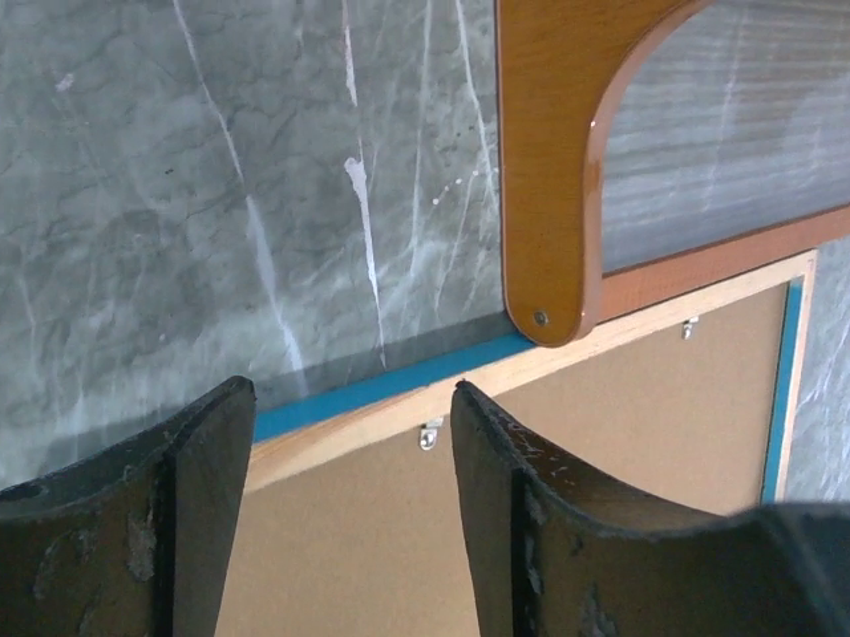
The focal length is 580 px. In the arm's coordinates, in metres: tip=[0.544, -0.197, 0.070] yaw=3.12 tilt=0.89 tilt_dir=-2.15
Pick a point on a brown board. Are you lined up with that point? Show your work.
Brown board: pixel (349, 567)
Going straight down, the gripper lands at: (271, 352)
Error right in the picture ≈ 0.029 m
Error up in the picture ≈ -0.087 m
Picture right, in the arm's axes = (cos(yaw), sin(yaw)) = (cos(3.12), sin(3.12)) = (-1.000, 0.022)
Picture up, in the arm's axes = (-sin(yaw), cos(yaw)) = (-0.022, -1.000)
Move = error right · picture right + error up · picture up = 0.029 · (-1.000, 0.022) + (-0.087) · (-0.022, -1.000) = (-0.027, 0.088) m
Goal = tip + move = (0.544, -0.197) + (-0.027, 0.088) = (0.517, -0.109) m
Length of the move = √((-0.027)² + 0.088²) = 0.092 m
Lined up (within 0.02 m)? 0.092 ≥ 0.02, so no
